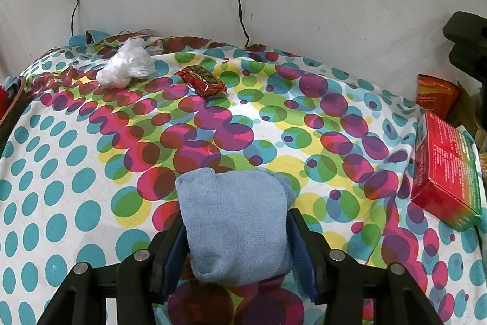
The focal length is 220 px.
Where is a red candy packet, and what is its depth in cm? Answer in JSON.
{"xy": [203, 82], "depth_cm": 18.7}
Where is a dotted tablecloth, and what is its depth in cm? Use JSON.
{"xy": [64, 166], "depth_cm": 14.9}
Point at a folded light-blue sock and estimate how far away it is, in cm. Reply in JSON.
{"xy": [236, 212], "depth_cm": 9.7}
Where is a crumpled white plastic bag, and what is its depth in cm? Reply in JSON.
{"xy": [126, 64], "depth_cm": 19.7}
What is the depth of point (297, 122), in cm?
18.1
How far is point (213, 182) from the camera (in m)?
0.103
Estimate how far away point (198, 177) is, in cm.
10.5
